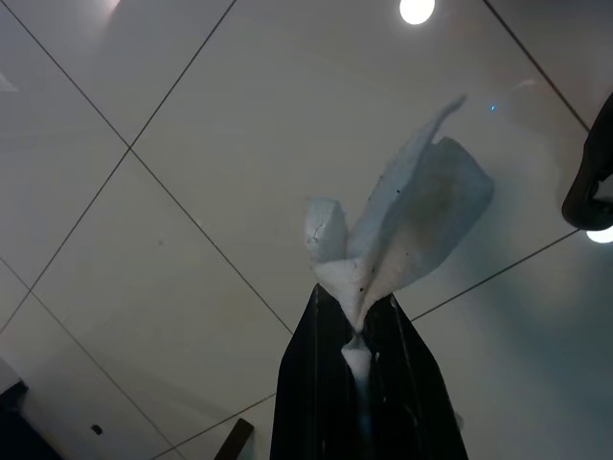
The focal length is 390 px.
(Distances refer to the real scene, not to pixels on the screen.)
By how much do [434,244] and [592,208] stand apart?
1.904ft

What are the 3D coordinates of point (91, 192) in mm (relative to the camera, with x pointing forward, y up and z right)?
(874, 81, -493)

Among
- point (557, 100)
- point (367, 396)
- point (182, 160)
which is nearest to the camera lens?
point (367, 396)

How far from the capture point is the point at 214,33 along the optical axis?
702 mm

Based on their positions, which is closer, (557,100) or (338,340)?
(338,340)

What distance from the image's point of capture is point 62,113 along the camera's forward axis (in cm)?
84.6

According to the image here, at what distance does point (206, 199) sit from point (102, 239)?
11.59 inches

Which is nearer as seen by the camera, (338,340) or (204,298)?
(338,340)

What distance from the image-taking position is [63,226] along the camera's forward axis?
918 mm

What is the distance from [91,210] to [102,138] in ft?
0.555

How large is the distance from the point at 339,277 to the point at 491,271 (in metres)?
0.647

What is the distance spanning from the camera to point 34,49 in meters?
0.831

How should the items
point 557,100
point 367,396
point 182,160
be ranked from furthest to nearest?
point 182,160 > point 557,100 > point 367,396

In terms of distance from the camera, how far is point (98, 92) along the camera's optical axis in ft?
2.672

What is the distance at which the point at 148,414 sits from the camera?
1.025m

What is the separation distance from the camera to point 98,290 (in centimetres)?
94.3

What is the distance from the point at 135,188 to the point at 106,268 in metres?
0.220

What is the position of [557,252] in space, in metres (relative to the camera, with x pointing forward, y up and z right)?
(0.620, -0.039, 0.395)

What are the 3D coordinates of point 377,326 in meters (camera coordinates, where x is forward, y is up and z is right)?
(0.077, -0.019, 0.013)

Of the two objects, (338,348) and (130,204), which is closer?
(338,348)

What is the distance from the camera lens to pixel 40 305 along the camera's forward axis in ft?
3.342

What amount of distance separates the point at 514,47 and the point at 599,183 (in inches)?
8.76

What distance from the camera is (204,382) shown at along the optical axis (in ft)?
3.051
